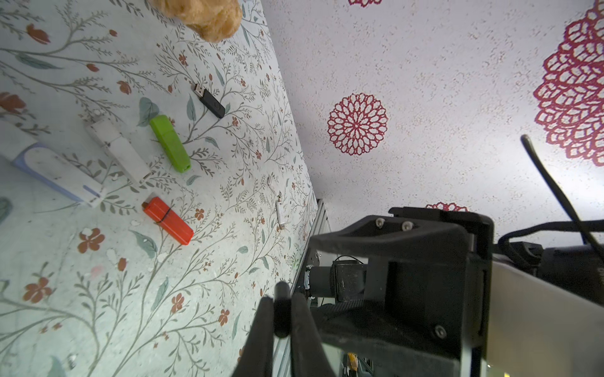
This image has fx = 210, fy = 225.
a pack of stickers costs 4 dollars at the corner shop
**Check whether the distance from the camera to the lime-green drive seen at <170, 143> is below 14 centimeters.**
no

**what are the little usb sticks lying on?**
a floral-patterned surface

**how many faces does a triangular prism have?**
a triangular prism has five faces.

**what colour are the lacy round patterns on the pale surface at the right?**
they're a pinkish red.

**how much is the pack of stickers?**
4 dollars

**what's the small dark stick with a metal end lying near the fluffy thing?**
a usb drive

